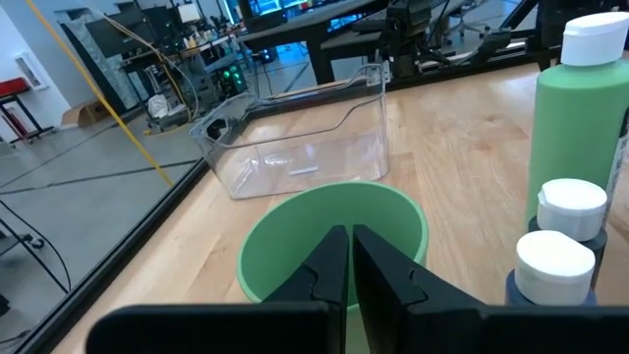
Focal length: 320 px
Input: Can you tell me which is farther away, the surface at <397, 217> or the surface at <19, 81>?
Output: the surface at <19, 81>
Input: How far off is the surface at <312, 149> from whoever took this picture? Measure in cm.
Output: approx. 38.6 cm
Input: Which is further into the scene, the surface at <398, 239> or the surface at <301, 160>?
Output: the surface at <301, 160>
